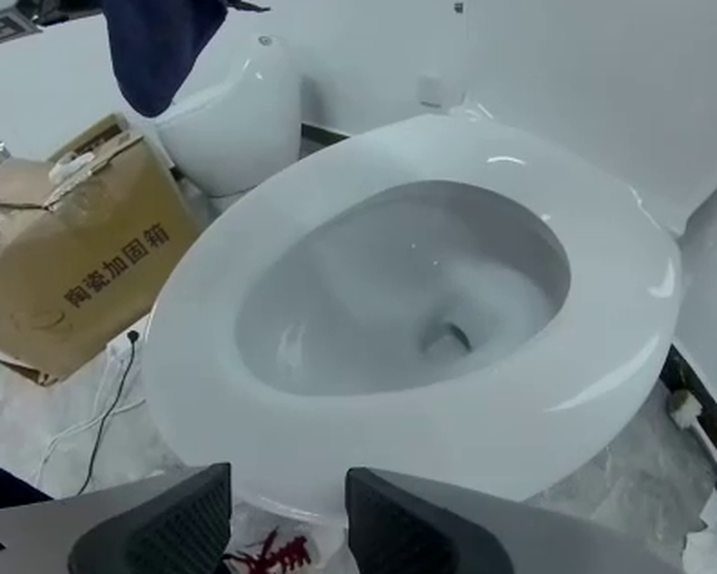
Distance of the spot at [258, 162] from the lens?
around 1115 millimeters

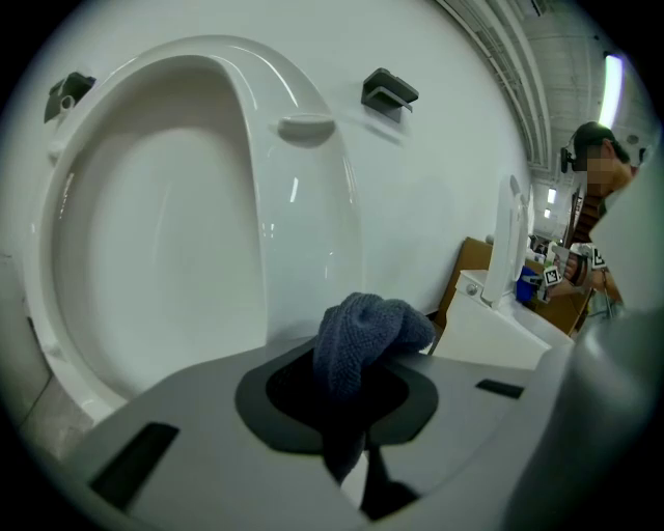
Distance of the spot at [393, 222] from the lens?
around 567 millimeters

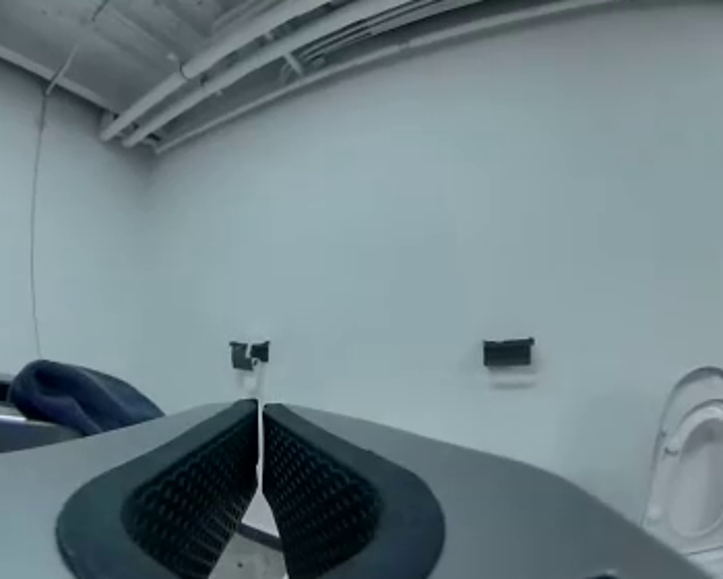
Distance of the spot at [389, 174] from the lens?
around 1395 millimeters

